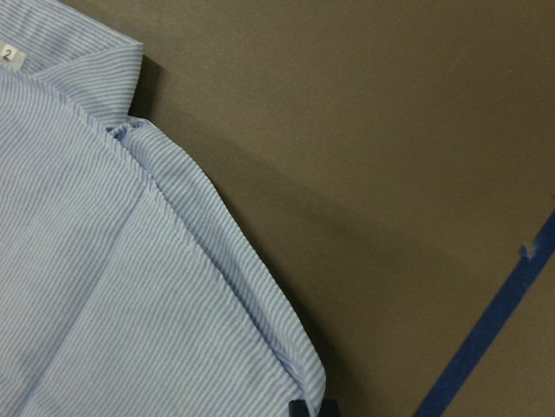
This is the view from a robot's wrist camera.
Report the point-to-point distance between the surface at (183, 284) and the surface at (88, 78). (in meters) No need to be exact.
0.13
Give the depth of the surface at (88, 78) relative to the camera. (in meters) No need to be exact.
0.22
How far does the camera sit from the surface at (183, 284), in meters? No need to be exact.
0.19
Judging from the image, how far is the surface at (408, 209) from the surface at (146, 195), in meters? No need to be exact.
0.13
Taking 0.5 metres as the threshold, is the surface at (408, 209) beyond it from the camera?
No
